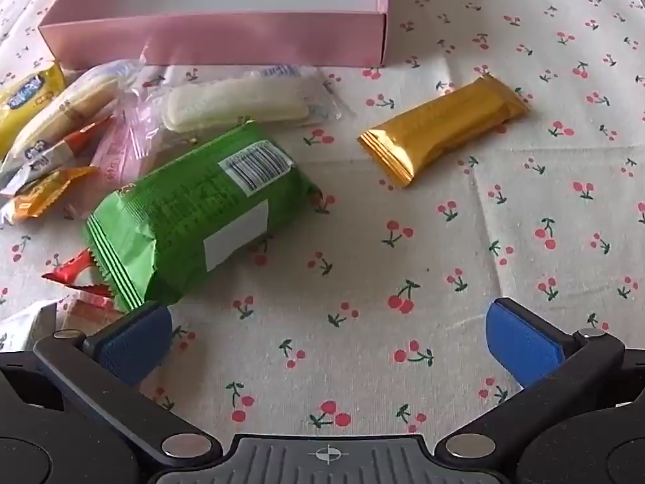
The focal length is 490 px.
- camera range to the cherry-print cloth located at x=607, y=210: 0.24 meters.
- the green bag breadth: 0.05 meters.
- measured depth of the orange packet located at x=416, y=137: 0.26 meters.
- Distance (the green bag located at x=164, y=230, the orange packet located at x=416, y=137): 0.14 meters.
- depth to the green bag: 0.18 meters.
